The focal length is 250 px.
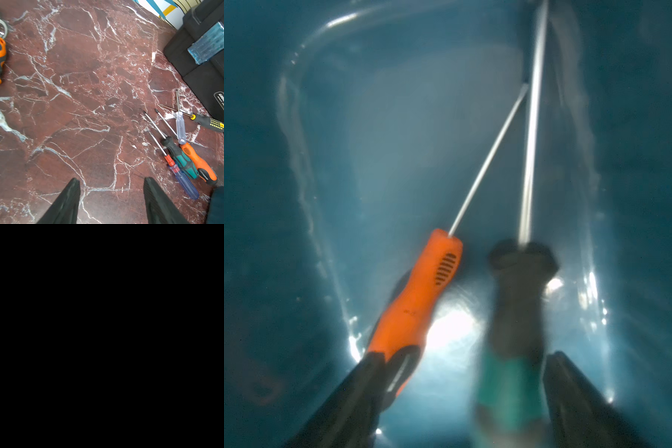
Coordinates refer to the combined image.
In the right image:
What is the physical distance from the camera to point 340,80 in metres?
0.12

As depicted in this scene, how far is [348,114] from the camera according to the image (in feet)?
0.40

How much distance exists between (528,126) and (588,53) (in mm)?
33

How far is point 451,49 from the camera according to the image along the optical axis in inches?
4.31

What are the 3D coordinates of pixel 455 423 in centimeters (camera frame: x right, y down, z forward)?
(0.4, 10.0, 13.6)

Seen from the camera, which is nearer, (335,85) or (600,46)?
(600,46)

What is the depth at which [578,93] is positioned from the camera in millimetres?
100

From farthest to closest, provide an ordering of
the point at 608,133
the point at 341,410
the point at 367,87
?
1. the point at 367,87
2. the point at 608,133
3. the point at 341,410

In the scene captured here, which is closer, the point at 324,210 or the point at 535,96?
the point at 535,96

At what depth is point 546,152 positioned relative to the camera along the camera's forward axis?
0.11 meters

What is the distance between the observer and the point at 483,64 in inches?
4.27

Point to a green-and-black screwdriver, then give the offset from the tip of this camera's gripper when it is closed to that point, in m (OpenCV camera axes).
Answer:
(515, 349), offset (0.019, -0.005, -0.001)

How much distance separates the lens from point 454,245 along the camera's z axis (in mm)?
111

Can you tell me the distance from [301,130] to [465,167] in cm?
7.9

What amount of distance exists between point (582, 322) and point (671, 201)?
2.63 inches

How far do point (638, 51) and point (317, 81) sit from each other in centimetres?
12.8

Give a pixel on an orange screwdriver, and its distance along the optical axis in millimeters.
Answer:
(418,299), 103 millimeters

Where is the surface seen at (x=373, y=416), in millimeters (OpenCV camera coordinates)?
(-25, 60, 87)

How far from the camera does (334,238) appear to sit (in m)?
0.13
